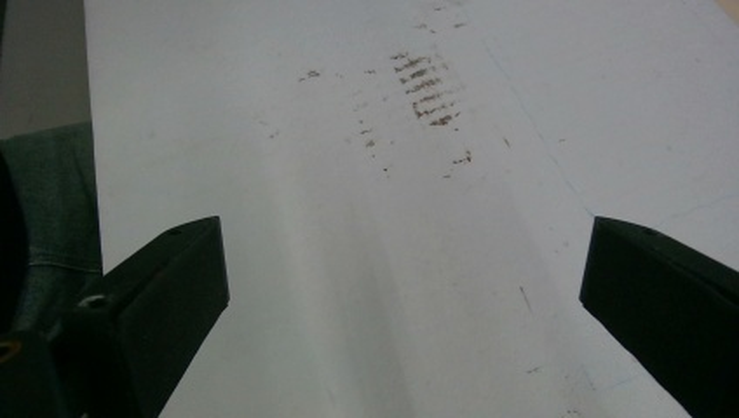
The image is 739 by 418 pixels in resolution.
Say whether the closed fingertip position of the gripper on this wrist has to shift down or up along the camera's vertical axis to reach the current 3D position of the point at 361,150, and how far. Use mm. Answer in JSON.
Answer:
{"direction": "up", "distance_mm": 46}

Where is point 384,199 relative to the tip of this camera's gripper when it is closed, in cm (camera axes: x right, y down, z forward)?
(0.1, -1.2, 13.6)

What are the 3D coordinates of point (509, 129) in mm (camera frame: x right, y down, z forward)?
(100, -56, 268)

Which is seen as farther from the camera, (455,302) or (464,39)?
(464,39)

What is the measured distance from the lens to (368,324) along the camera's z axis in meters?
0.219

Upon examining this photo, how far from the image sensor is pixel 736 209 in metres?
0.245

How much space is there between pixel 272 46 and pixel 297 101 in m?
0.058

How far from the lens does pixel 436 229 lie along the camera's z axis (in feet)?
0.790

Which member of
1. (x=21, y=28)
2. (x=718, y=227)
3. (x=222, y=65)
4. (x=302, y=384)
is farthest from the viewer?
(x=21, y=28)

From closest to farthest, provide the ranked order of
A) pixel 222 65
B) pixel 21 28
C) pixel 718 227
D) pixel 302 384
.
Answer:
pixel 302 384 < pixel 718 227 < pixel 222 65 < pixel 21 28

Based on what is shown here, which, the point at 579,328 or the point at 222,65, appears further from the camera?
the point at 222,65

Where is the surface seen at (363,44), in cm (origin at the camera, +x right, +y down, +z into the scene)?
(-0.4, -12.9, 29.7)

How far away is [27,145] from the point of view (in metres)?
0.424

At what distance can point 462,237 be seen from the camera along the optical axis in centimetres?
23.9

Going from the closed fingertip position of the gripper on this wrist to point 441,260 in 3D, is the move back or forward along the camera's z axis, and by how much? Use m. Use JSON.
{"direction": "forward", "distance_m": 0.121}

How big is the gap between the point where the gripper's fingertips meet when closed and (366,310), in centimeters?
12.3

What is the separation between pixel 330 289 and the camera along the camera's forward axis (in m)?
0.227

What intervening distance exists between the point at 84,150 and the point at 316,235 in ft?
1.222

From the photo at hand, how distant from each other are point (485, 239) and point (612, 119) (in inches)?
5.39

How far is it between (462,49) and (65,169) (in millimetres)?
433

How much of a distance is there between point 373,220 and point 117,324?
0.628 feet

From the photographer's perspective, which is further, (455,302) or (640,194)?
(640,194)

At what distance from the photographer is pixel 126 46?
0.297 metres

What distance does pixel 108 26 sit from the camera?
305mm

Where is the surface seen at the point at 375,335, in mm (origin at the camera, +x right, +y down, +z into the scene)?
(4, 73, 217)

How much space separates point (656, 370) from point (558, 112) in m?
0.234

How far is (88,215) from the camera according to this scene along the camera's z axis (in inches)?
15.45
